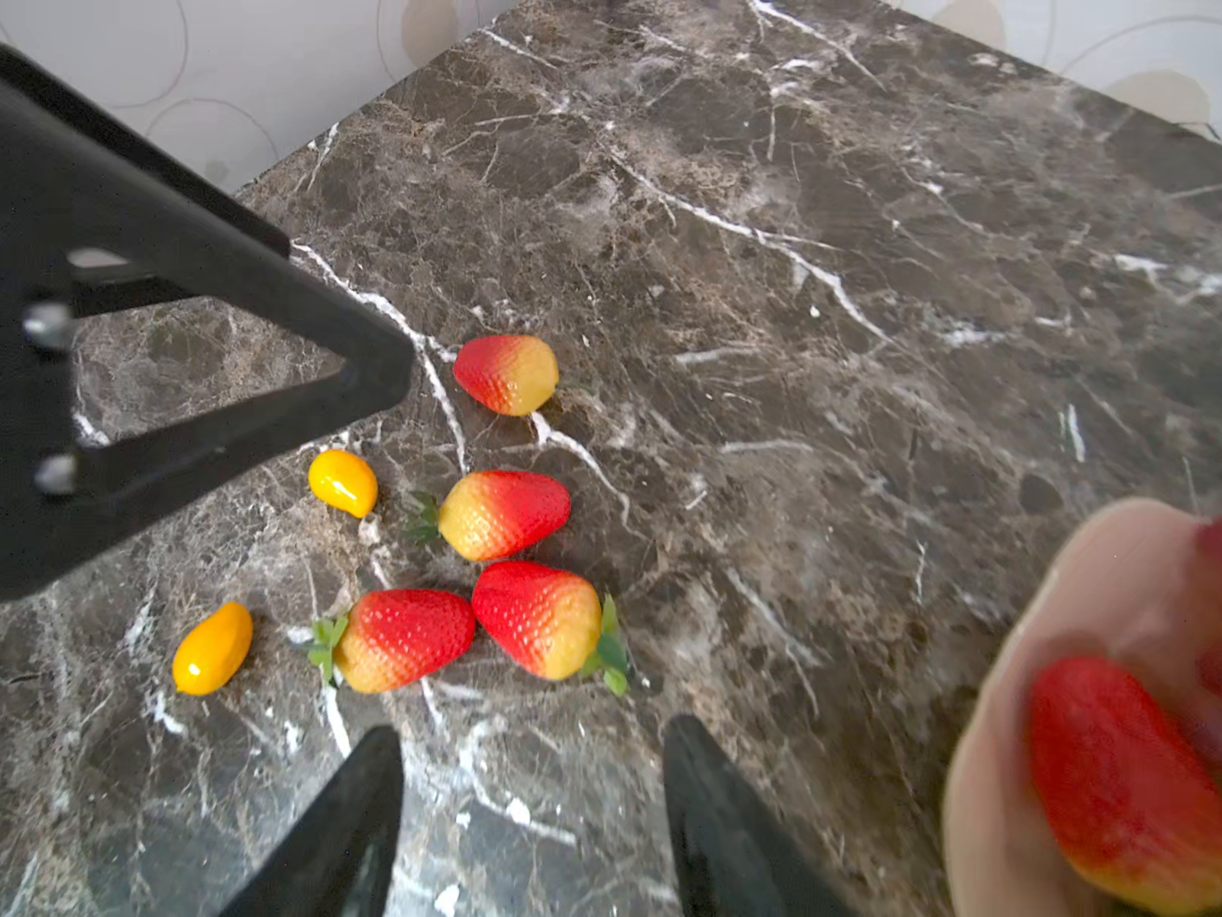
The red-and-yellow strawberry at <507, 374> narrower than 3.7 inches?
yes
With respect to the fruit bowl at <1103, 606>, is the red-and-yellow strawberry at <507, 374> on the right or the left as seen in the photo?
left
From the fruit bowl at <1103, 606>, is the red-and-yellow strawberry at <507, 374> down or up in the frame?
up
The fruit bowl at <1103, 606> is the goal; which way does the red-and-yellow strawberry at <507, 374> move relative to the camera: farther or closer?
closer
